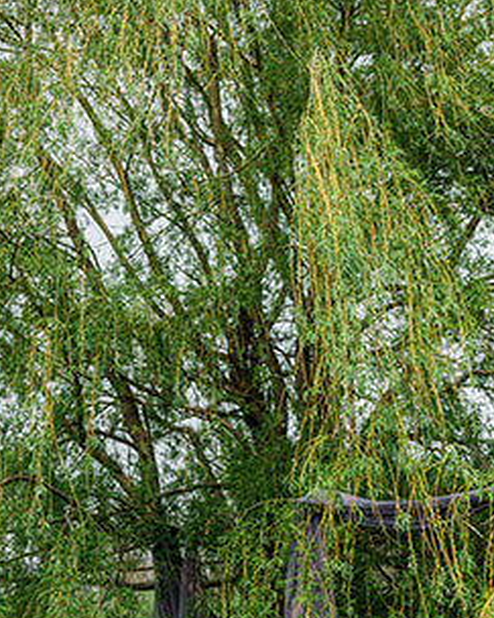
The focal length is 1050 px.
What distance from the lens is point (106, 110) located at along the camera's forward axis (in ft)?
17.0

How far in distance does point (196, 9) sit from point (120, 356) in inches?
67.7

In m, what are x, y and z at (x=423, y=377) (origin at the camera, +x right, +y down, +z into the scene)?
(0.74, 0.28, 4.33)

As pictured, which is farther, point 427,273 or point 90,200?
point 90,200

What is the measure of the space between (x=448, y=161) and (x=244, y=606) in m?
2.45

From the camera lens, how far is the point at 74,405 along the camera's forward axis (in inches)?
192

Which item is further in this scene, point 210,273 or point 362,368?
point 210,273

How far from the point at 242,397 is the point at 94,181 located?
4.53 ft

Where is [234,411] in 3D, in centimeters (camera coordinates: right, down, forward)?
(-7, 57, 575)

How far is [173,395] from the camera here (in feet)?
17.6

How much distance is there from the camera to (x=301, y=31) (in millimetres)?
5486

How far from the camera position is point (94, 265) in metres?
5.48

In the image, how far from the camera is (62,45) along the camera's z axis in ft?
16.9

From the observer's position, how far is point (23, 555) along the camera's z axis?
4.85 m

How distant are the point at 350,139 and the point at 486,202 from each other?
96 centimetres

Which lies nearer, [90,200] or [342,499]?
[342,499]

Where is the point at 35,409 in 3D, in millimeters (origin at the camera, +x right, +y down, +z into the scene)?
(-919, 440, 4588)

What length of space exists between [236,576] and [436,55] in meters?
2.69

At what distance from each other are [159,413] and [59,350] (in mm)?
1166

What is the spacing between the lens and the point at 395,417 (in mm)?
4167

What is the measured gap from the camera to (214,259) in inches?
214
